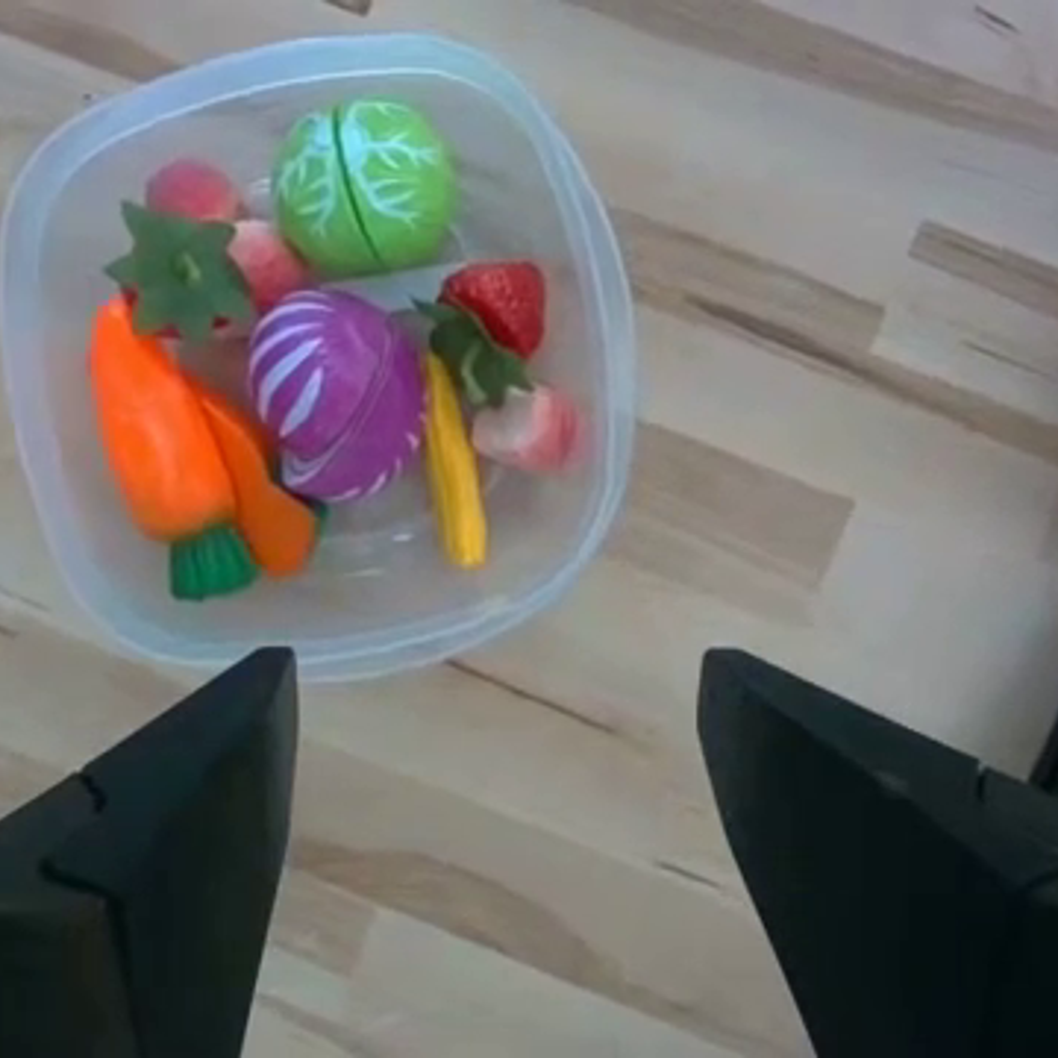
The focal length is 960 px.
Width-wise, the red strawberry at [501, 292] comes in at 28 millimeters.
